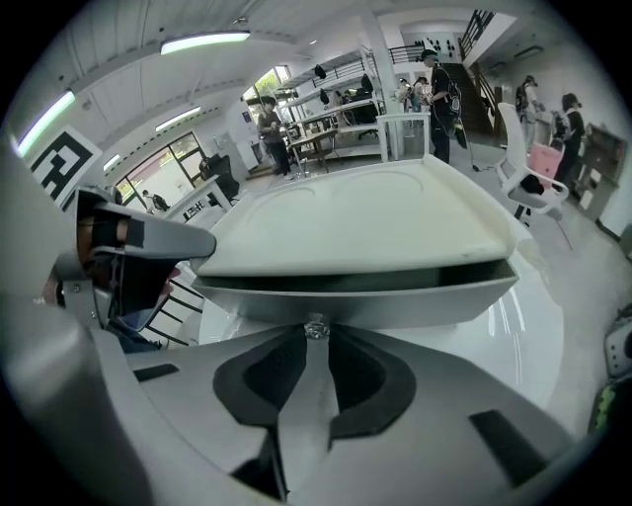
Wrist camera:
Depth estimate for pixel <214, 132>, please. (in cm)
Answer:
That's 360.5 cm.
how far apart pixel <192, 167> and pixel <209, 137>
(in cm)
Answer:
Around 117.8 cm.
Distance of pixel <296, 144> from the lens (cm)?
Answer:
Pixel <296, 144> sits about 211.7 cm away.
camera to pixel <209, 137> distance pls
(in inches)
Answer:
Estimated at 140.4 in.
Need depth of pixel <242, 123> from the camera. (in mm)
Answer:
It's roughly 4228 mm from the lens.
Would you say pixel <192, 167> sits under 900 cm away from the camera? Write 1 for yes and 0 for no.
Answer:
1
